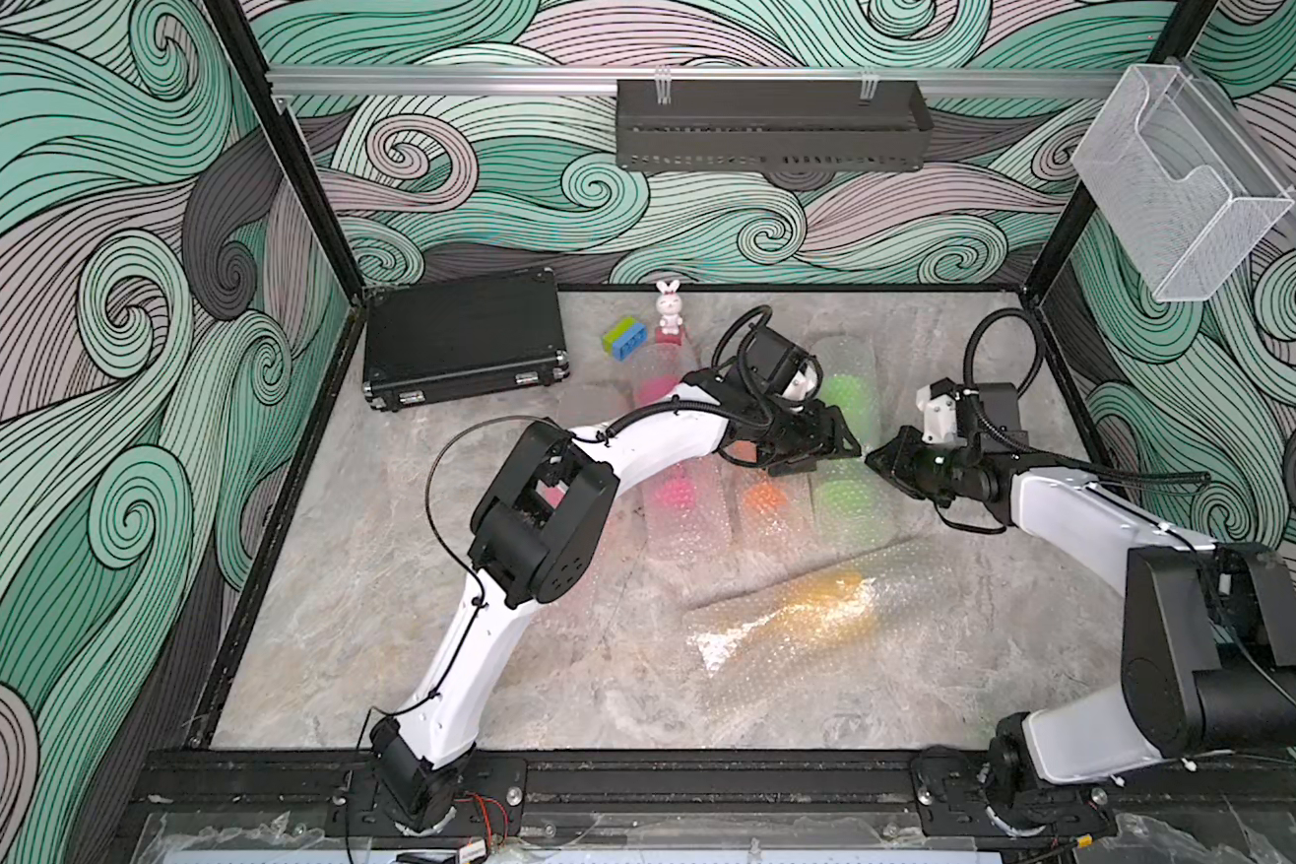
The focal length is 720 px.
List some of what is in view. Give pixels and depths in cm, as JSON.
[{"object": "yellow wine glass wrapped", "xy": [834, 604], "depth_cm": 79.5}, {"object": "black hard case", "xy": [506, 325], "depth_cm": 121.9}, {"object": "green blue toy block", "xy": [622, 340], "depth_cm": 114.8}, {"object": "bubble wrap of yellow glass", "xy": [896, 617], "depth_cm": 80.2}]
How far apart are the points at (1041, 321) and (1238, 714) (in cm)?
91.9
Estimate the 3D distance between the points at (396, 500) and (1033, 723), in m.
0.783
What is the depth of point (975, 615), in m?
0.875
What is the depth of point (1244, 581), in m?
0.485
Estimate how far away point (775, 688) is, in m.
0.795
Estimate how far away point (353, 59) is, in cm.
96.3
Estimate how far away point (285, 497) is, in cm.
103.9
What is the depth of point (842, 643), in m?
0.795
